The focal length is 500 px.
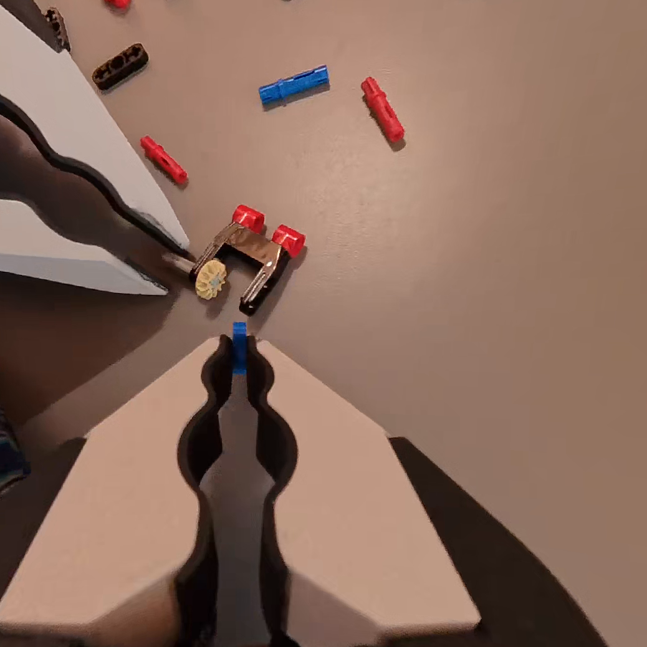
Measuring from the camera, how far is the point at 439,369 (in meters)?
0.15

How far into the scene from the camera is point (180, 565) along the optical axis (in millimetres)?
64

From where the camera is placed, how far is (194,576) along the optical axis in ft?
0.21

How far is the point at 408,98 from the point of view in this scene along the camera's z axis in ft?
0.59

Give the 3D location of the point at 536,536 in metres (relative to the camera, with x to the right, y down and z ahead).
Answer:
(0.054, 0.056, 0.135)

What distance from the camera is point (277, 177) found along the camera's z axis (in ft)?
0.59

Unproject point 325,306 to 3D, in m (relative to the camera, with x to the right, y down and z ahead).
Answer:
(-0.001, -0.004, 0.162)

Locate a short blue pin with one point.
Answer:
[239, 347]

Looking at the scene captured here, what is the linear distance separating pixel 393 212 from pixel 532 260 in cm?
4.2

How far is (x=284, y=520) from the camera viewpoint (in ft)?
0.24

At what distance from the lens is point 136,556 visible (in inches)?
2.54

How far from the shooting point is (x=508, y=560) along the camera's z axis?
0.242ft

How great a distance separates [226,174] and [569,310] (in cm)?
11.6
